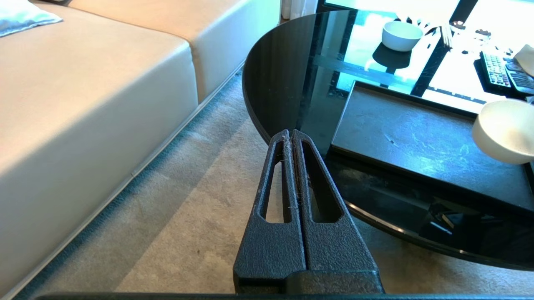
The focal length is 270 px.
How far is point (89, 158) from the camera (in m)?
0.64
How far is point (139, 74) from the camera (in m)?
0.71
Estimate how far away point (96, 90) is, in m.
0.63
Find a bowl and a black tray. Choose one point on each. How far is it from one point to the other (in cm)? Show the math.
Bowl: pixel (401, 33), depth: about 85.9 cm
Black tray: pixel (403, 132), depth: about 56.1 cm
Difference in the image plane: about 37.3 cm
Depth difference = 85.9 - 56.1 = 29.8 cm
Distance = sqrt(difference in the image plane^2 + depth difference^2) = sqrt(37.3^2 + 29.8^2) = 47.7 cm
